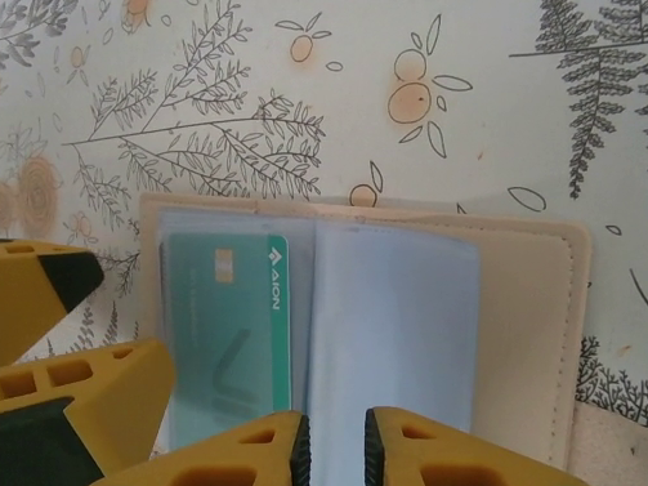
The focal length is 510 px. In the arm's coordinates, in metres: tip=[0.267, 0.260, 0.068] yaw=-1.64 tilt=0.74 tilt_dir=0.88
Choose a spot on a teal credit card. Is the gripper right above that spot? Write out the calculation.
Teal credit card: pixel (228, 288)
Where the gripper would land: (455, 368)
Gap right in the picture ≈ -0.072 m
Gap up in the picture ≈ 0.018 m
Picture right, in the arm's axes = (cos(yaw), sin(yaw)) = (cos(-1.64), sin(-1.64)) = (-0.069, -0.998)
Picture up, in the arm's axes = (-sin(yaw), cos(yaw)) = (0.998, -0.069)
Move = gap right × picture right + gap up × picture up = -0.072 × (-0.069, -0.998) + 0.018 × (0.998, -0.069) = (0.023, 0.071) m
Target = tip + move = (0.267, 0.260) + (0.023, 0.071) = (0.290, 0.331) m
Length of the move = √(0.023² + 0.071²) = 0.075 m
Lined up (within 0.02 m)? 0.075 ≥ 0.02, so no
